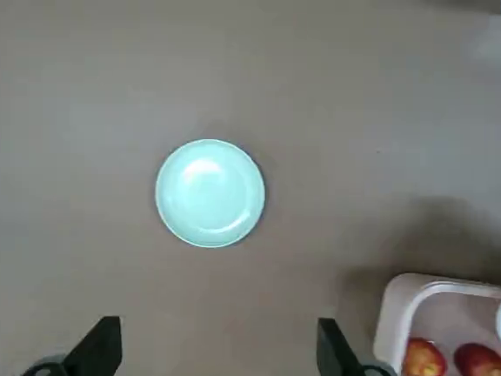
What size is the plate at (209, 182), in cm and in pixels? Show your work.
Actual size: about 20.1 cm
Edge pixels: (210, 139), (210, 247)
Size in the image = 247 - 139 = 108 px
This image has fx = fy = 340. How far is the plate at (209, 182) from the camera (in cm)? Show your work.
Depth = focal length * actual size / size in the image = 340 * 20.1 / 108 = 63.3 cm
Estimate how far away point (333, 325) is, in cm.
12.9
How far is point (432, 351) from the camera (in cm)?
61.1
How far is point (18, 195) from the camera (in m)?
0.665
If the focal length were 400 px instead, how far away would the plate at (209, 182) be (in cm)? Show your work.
Depth = focal length * actual size / size in the image = 400 * 20.1 / 108 = 74.4 cm
